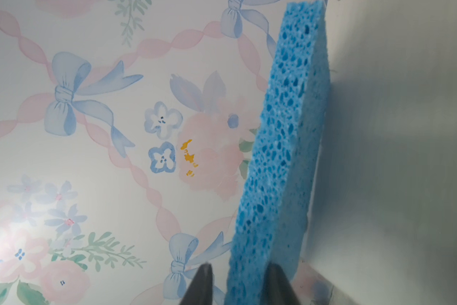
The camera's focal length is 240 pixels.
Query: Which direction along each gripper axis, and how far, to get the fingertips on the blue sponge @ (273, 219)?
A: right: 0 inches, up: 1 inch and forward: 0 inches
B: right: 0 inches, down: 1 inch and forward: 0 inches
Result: A
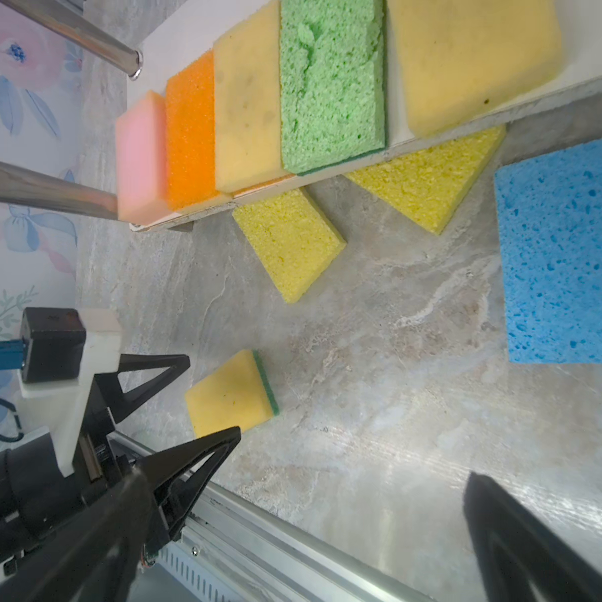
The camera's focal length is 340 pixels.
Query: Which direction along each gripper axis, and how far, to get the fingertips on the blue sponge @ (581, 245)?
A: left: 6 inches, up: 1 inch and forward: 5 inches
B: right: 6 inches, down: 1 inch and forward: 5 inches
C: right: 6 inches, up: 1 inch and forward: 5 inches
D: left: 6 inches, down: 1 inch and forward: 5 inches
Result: C
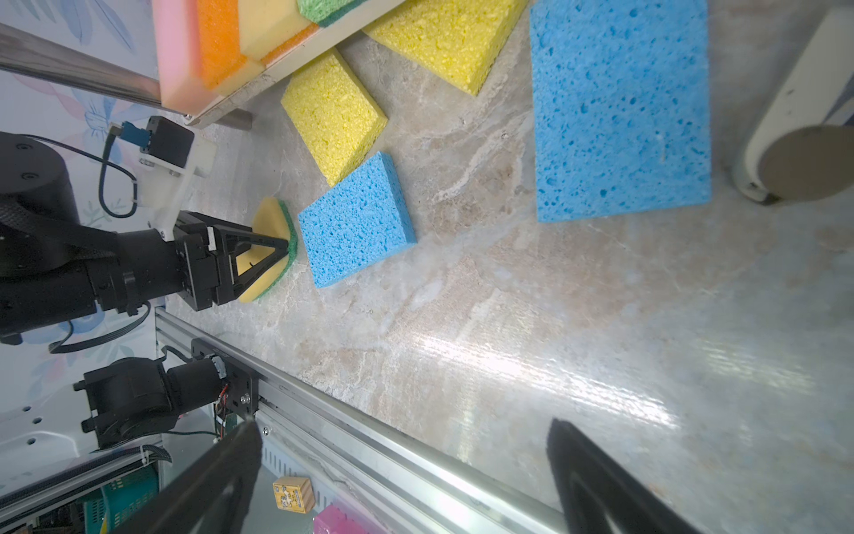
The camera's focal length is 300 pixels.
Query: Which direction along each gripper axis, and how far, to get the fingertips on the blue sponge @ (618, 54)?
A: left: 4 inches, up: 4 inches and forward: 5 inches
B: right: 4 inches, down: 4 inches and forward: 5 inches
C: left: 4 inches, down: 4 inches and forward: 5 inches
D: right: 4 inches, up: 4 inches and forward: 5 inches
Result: D
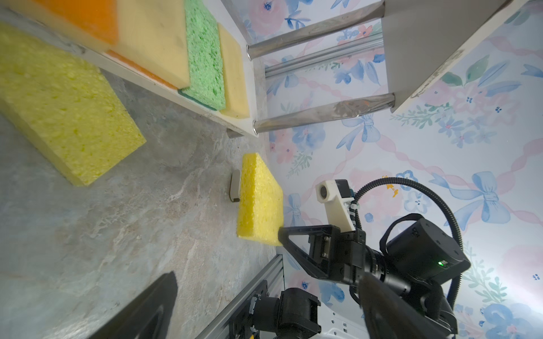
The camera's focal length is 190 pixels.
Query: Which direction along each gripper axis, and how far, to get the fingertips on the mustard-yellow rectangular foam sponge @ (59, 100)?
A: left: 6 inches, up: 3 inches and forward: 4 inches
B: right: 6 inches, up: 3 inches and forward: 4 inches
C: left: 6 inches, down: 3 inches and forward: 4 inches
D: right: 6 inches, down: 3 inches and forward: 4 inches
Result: A
